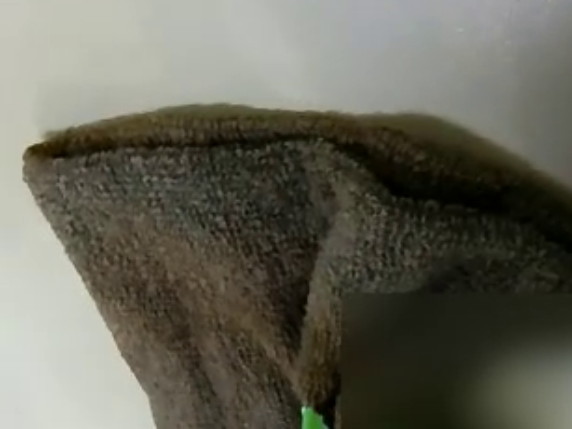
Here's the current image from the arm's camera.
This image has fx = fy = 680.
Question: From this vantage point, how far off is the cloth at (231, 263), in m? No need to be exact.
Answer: That's 0.14 m.

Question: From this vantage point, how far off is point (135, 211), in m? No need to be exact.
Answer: That's 0.14 m.

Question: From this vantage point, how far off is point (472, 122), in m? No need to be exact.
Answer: That's 0.11 m.

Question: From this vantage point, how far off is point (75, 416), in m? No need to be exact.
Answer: That's 0.24 m.

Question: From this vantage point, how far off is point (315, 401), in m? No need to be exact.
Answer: That's 0.14 m.

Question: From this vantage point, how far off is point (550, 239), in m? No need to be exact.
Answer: That's 0.12 m.

